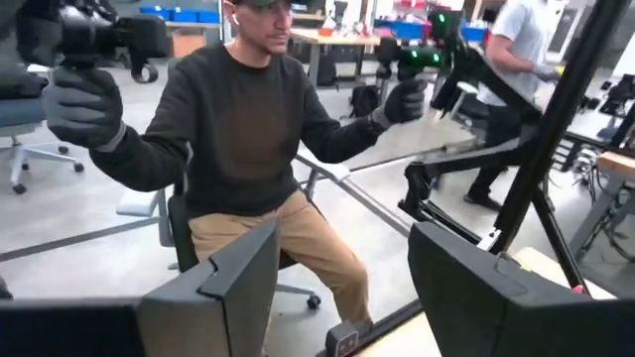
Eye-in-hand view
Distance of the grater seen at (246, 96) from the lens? not in the image
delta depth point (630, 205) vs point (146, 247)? around 1.1 feet
